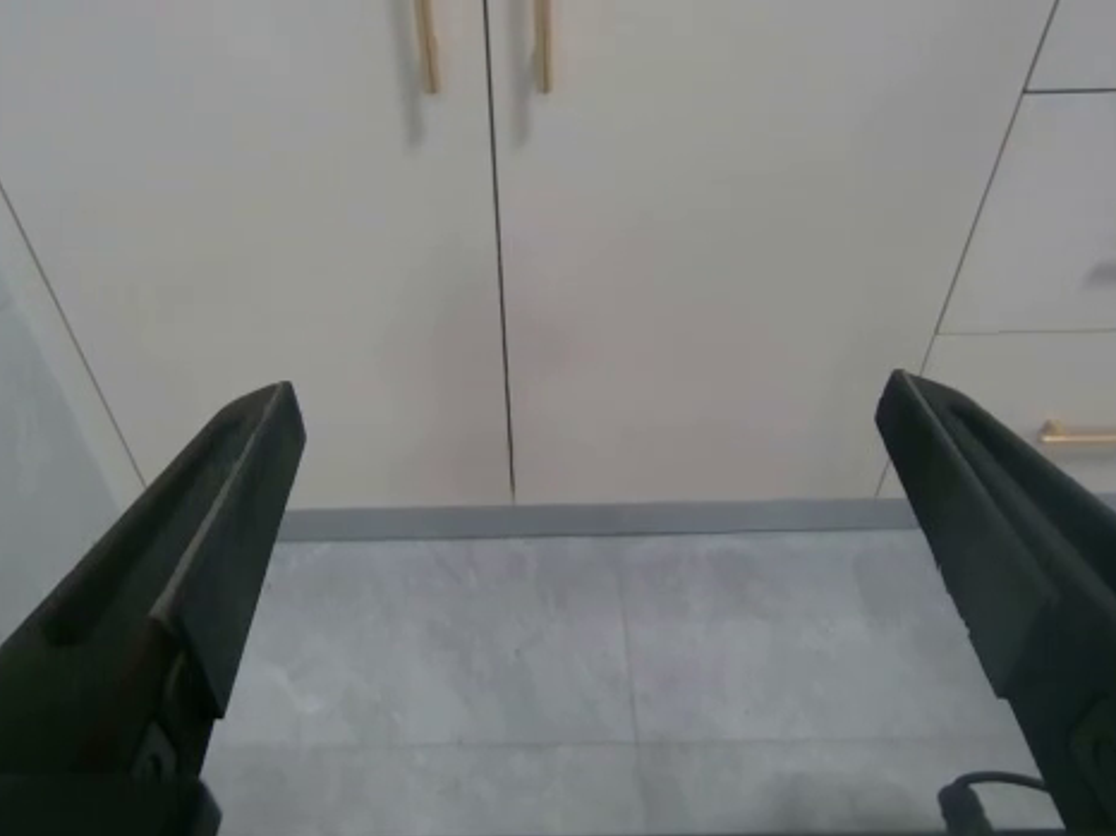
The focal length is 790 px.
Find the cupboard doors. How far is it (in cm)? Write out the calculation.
Location: (734, 238)
Edges: (504, 250), (961, 250)
Size in the image = 961 - 504 = 457 px
Physical size ≈ 41.8 cm
Depth = focal length · physical size / size in the image = 790 · 41.8 / 457 = 72.3 cm
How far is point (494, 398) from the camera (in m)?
0.820
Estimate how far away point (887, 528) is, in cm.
103.9
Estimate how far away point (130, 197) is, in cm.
65.7
